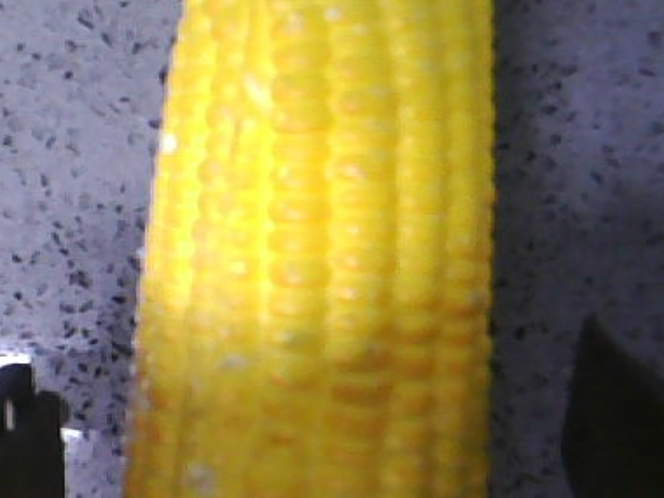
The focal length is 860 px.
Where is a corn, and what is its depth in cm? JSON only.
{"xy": [306, 470], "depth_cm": 10.4}
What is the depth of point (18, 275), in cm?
15.1
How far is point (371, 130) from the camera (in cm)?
10.7
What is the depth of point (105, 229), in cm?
15.1
